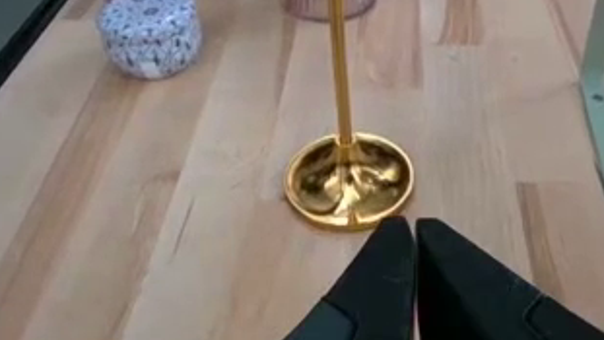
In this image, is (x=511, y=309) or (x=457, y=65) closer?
(x=511, y=309)

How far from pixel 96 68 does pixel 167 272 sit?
0.628 ft

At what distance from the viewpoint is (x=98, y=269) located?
0.310 m

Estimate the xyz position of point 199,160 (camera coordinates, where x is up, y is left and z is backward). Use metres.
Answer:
(0.006, 0.056, -0.357)

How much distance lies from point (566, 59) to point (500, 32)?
5.1 cm

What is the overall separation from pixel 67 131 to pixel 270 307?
184 mm

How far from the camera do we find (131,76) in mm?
424

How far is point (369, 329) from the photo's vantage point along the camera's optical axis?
2.68 inches

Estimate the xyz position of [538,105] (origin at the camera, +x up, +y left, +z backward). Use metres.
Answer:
(0.037, -0.139, -0.359)

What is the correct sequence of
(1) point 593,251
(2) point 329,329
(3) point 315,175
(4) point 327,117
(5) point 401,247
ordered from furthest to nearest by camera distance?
(4) point 327,117 → (3) point 315,175 → (1) point 593,251 → (5) point 401,247 → (2) point 329,329

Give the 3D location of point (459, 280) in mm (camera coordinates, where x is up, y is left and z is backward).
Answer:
(-14, -20, -79)

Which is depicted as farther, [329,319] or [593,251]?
[593,251]

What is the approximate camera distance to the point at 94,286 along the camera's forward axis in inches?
11.90

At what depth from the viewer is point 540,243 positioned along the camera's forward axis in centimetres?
28.8

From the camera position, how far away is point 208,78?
1.363 feet

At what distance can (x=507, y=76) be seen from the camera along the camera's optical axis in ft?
1.253

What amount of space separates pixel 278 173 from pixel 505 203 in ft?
0.391

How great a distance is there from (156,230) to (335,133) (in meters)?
0.110

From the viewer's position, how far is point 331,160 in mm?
330

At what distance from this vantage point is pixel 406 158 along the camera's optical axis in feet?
1.082

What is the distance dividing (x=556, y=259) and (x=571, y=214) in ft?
0.097

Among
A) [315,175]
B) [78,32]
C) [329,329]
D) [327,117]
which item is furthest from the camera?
[78,32]

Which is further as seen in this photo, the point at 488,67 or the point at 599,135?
the point at 488,67
